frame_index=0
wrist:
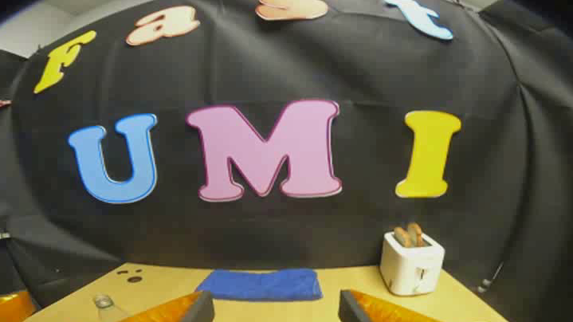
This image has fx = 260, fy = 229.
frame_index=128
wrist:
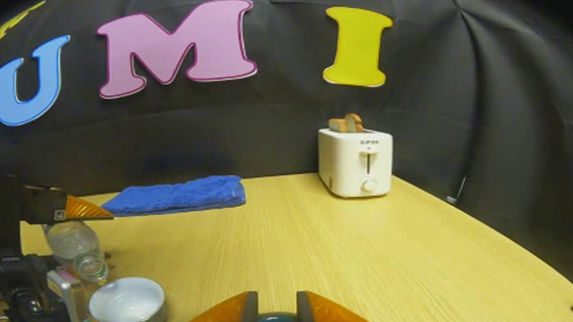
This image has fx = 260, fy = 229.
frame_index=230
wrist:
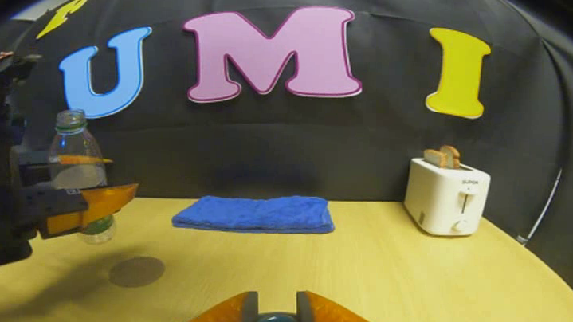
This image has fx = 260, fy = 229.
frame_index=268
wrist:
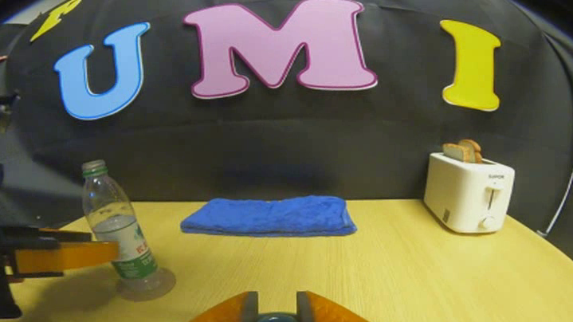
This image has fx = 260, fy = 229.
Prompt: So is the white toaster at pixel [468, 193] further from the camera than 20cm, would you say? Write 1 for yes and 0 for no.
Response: 1

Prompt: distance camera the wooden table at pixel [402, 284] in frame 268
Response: 29.4cm

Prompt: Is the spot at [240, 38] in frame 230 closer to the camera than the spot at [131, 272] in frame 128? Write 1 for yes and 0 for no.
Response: 0

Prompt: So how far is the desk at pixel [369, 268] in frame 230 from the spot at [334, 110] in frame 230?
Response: 39.9cm

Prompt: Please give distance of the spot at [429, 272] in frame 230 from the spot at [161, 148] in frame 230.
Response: 70.1cm

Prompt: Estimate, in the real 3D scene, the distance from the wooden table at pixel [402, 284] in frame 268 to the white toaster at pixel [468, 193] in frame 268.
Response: 24.0cm

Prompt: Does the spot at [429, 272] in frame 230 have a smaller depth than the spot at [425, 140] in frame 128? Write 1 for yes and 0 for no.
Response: 1

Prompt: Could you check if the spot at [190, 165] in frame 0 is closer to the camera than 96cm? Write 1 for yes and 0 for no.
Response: 1

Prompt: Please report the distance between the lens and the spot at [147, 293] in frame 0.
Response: 57.9cm

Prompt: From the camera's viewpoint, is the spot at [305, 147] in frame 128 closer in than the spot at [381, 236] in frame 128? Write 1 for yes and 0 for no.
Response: 0

